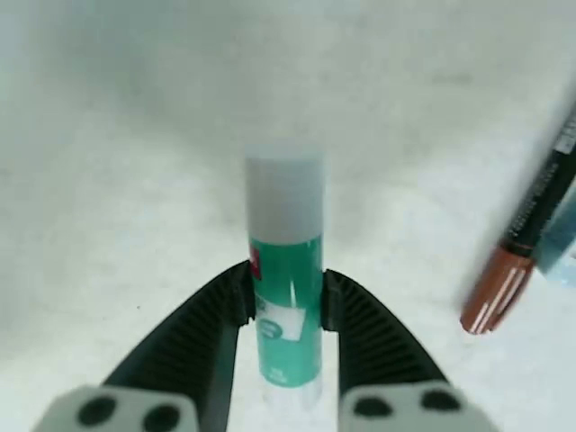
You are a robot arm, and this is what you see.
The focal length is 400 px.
I'm trying to figure out if the tabletop @ (136, 135) or the glue stick @ (285, 226) is closer to the camera. Which? Use a full sentence.
From the camera's viewpoint, the closer of the tabletop @ (136, 135) and the glue stick @ (285, 226) is the glue stick.
I'm trying to figure out if the spot at (522, 292) or the spot at (336, 21) is closer to the camera. Which? Use a full sentence.
From the camera's viewpoint, the closer of the spot at (522, 292) and the spot at (336, 21) is the spot at (336, 21).
I'm trying to figure out if the spot at (213, 35) or the marker @ (504, 271) is closer to the camera. Which? Use a full sentence.
From the camera's viewpoint, the closer of the spot at (213, 35) and the marker @ (504, 271) is the spot at (213, 35).
From the viewpoint of this shot, is the spot at (438, 219) under 72 mm away?
No.
